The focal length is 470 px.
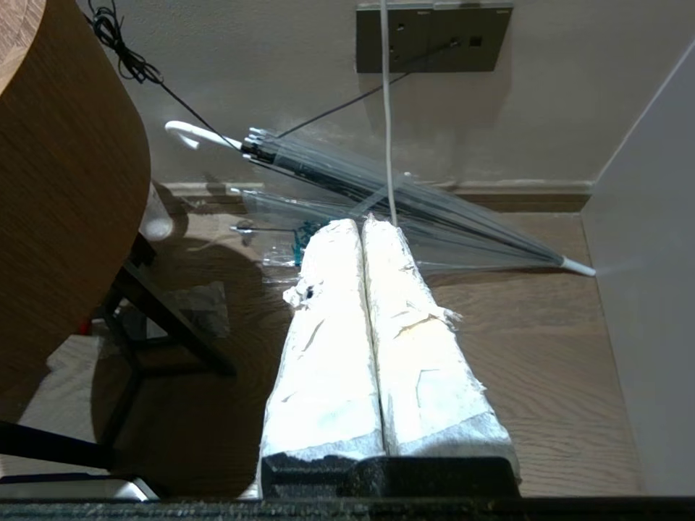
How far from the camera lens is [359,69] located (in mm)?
611

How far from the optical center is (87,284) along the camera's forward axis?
317 millimetres

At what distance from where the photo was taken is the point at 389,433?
72 millimetres

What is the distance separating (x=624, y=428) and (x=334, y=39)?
69.7 cm

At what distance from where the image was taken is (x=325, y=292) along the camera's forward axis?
94 millimetres

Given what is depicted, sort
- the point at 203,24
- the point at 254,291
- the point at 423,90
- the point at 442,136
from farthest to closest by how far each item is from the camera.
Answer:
1. the point at 254,291
2. the point at 442,136
3. the point at 423,90
4. the point at 203,24

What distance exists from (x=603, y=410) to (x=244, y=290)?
61.4 centimetres

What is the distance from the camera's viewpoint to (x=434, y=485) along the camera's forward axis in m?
0.064

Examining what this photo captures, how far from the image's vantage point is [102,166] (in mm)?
309

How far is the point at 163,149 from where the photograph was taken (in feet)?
2.487

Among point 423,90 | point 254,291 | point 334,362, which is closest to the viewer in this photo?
point 334,362

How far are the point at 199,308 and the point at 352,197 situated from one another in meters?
0.335

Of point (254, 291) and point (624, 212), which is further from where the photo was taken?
point (254, 291)

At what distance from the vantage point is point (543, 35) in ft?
1.857

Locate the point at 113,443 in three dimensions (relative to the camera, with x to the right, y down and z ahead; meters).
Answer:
(-0.365, 0.286, 0.699)

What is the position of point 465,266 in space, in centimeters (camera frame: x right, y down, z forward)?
(19.8, 1.1, 80.9)

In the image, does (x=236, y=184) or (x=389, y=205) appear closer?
(x=389, y=205)

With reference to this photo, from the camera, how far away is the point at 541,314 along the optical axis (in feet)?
2.594

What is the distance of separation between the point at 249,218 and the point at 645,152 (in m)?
0.647

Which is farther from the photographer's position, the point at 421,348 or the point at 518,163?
the point at 518,163

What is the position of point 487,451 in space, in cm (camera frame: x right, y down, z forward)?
(2.0, 2.8, 6.9)

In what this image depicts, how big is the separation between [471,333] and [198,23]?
1.985 ft

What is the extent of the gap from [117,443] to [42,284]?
0.548 meters
